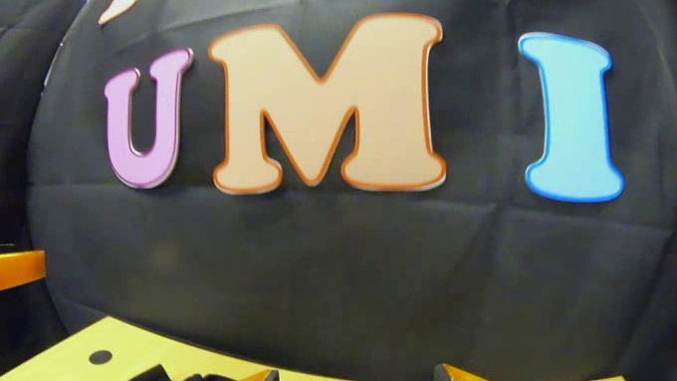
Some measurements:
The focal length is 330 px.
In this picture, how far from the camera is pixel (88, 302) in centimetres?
55.8
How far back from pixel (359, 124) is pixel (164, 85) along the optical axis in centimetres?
8.9
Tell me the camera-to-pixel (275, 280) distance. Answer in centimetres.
49.3
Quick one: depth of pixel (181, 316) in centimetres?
54.8
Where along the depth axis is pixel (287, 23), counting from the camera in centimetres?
47.6
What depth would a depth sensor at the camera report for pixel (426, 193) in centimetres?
43.2
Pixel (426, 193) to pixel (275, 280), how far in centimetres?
27.5
